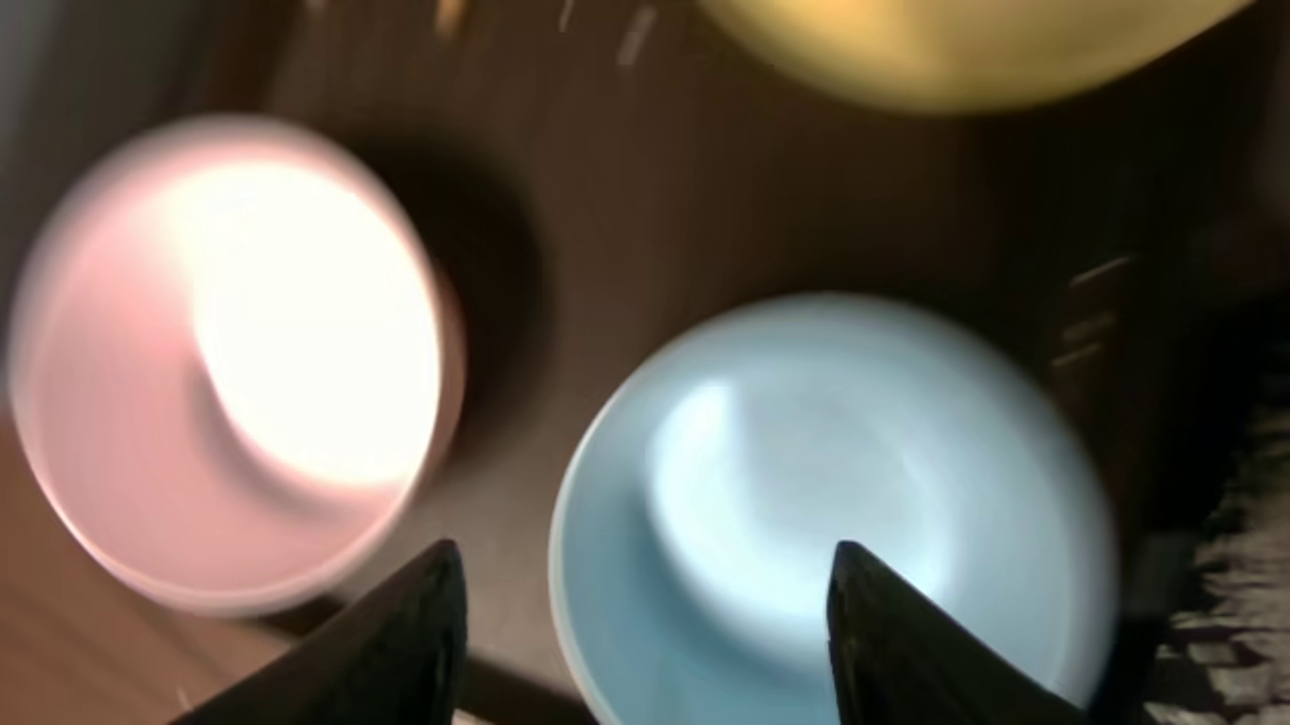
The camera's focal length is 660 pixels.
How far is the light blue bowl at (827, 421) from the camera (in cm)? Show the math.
Actual size ≈ 15.7 cm
Opposite edges: (552, 528), (1097, 488)
Apparent size = sqrt((1097 - 552)^2 + (528 - 488)^2) = 546 px
Depth = focal length * actual size / apparent size = 660 * 15.7 / 546 = 19.0 cm
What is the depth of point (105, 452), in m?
0.190
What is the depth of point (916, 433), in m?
0.190
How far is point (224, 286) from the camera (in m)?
0.209
